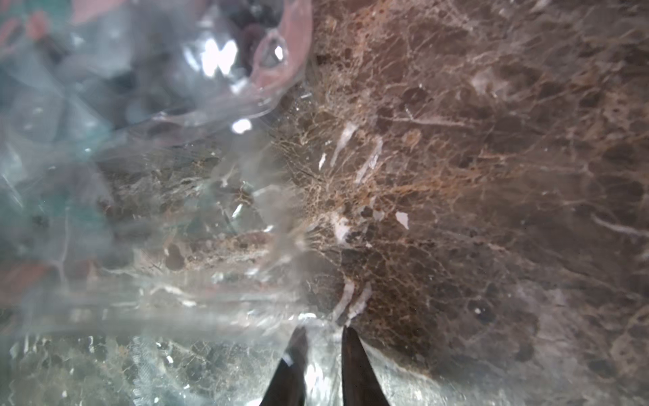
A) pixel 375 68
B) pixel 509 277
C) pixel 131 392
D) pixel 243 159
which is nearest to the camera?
pixel 509 277

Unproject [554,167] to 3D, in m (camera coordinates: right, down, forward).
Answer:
(0.096, -0.016, 0.094)

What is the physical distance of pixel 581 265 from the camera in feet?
0.295

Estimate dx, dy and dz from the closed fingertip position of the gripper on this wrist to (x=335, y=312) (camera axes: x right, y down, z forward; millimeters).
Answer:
(7, -1, 22)

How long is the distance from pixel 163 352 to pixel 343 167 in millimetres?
163

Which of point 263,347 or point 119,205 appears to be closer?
point 263,347

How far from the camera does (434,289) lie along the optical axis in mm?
105

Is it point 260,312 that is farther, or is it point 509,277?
point 260,312

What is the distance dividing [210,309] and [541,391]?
0.544 feet

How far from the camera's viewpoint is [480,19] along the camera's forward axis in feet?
0.342

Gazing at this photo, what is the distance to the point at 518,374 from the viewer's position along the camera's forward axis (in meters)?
0.094

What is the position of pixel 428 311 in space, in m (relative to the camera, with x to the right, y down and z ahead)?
(0.050, 0.044, 0.105)

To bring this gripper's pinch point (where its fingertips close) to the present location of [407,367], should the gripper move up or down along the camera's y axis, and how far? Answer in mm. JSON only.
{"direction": "down", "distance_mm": 18}

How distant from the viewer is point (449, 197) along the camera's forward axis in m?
0.105

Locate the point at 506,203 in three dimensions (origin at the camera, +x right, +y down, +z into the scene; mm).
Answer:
(80, -2, 98)

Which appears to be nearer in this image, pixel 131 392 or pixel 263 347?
pixel 263 347

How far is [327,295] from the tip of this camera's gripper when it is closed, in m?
0.026

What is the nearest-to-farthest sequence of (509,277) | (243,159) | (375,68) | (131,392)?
(509,277)
(375,68)
(243,159)
(131,392)

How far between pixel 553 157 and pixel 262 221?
0.455 ft

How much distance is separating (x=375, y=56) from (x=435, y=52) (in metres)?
0.029

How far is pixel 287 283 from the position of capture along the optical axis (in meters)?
0.126

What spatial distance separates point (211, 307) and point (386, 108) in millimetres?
148

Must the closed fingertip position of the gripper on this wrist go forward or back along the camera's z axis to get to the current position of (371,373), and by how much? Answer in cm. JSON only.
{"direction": "back", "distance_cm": 2.3}

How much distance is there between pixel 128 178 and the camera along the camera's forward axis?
0.167m

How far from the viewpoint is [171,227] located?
15.3cm

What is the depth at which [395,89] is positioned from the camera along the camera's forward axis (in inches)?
4.48

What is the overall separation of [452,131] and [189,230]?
0.160 meters
